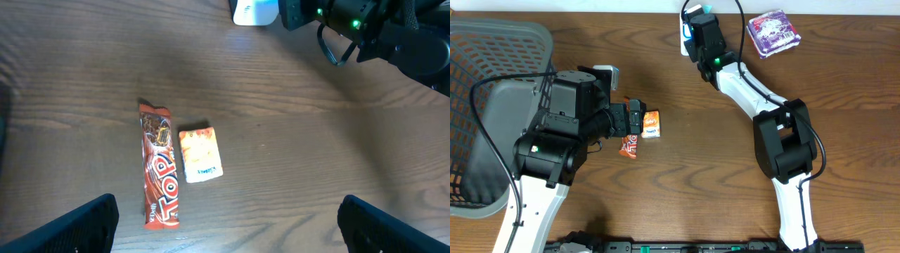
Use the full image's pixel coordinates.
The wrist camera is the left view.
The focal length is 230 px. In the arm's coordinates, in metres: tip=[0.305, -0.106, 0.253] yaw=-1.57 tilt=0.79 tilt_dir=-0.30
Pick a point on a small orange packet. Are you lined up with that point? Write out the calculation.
Small orange packet: at (201, 154)
Spot straight below the gripper: (176, 198)
Error right in the picture ~ 0.030 m
Error up in the picture ~ 0.062 m
Picture right, in the arm's axes = (cos(yaw), sin(yaw)) = (cos(-1.57), sin(-1.57)) = (0.001, -1.000)
Picture up, in the arm's axes = (-sin(yaw), cos(yaw)) = (1.000, 0.001)
Move = error right * picture right + error up * picture up = 0.030 * (0.001, -1.000) + 0.062 * (1.000, 0.001) = (0.062, -0.030) m
New position = tip + move = (0.305, -0.106) + (0.062, -0.030) = (0.367, -0.136) m
Distance to move = sqrt(0.062**2 + (-0.030)**2) = 0.069 m
Lined up (within 0.02 m)? 0.069 >= 0.02, so no
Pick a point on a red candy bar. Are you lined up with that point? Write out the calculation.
Red candy bar: at (159, 171)
Spot straight below the gripper: (176, 198)
Error right in the picture ~ -0.026 m
Error up in the picture ~ 0.037 m
Picture right, in the arm's axes = (cos(yaw), sin(yaw)) = (cos(-1.57), sin(-1.57)) = (0.001, -1.000)
Picture up, in the arm's axes = (-sin(yaw), cos(yaw)) = (1.000, 0.001)
Move = error right * picture right + error up * picture up = -0.026 * (0.001, -1.000) + 0.037 * (1.000, 0.001) = (0.037, 0.026) m
New position = tip + move = (0.305, -0.106) + (0.037, 0.026) = (0.342, -0.080) m
Distance to move = sqrt(0.037**2 + 0.026**2) = 0.045 m
Lined up (within 0.02 m)? 0.045 >= 0.02, so no
